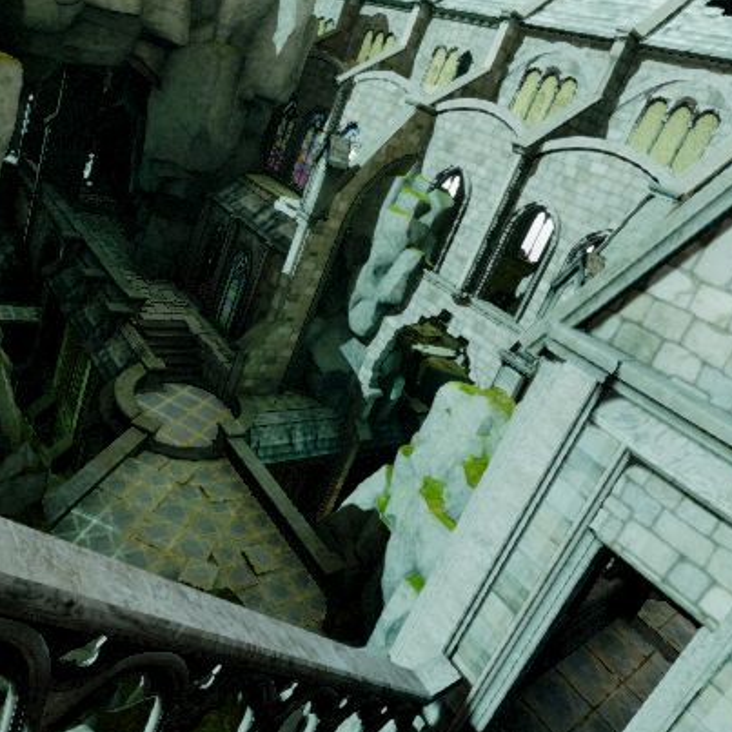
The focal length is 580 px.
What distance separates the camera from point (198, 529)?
65.4 ft

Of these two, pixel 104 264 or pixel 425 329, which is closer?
pixel 104 264

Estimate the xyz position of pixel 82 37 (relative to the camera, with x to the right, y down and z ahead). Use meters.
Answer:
(-12.56, -14.58, 23.99)

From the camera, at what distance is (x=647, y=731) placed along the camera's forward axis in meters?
6.21

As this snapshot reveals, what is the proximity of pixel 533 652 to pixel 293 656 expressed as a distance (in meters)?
4.15

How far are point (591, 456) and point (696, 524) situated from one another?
1.08 meters

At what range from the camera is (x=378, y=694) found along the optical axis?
595cm

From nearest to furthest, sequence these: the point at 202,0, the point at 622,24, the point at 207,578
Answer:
the point at 207,578 → the point at 622,24 → the point at 202,0

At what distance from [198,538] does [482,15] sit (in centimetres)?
2720

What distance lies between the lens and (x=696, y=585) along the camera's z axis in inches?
229

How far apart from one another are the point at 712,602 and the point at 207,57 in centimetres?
2889

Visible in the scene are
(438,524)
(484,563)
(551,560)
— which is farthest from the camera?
(438,524)

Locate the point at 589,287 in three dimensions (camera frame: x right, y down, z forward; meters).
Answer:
(2.39, -0.86, 6.26)

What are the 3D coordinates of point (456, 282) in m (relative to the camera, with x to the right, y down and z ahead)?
(3.83, -3.64, 24.59)

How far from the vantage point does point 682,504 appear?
19.2ft

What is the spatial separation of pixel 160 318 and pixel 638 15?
25.5m

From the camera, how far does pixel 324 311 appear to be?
2769 cm

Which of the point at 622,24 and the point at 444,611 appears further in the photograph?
the point at 622,24

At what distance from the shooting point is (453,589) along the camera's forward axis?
24.5 ft

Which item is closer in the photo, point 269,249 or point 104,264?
point 269,249

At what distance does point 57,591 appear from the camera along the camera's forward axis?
2.42m

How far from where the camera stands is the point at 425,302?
25.4 metres

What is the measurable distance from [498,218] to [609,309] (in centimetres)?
1715
